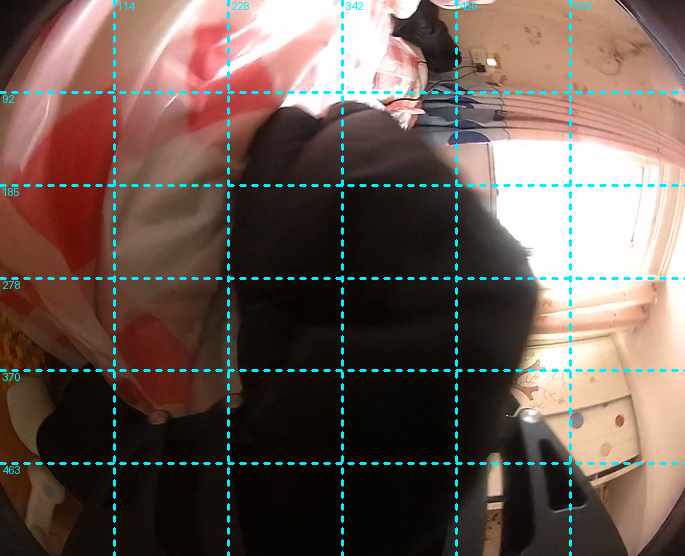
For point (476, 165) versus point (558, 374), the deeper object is point (558, 374).
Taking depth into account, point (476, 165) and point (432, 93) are 41.8 cm apart.
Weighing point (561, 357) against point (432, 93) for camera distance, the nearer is point (432, 93).
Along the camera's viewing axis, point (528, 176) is 101.8 cm out.
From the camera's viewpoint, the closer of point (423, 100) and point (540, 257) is point (423, 100).
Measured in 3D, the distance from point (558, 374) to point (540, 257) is 96.7 cm.
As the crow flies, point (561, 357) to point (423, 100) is 202.2 cm.
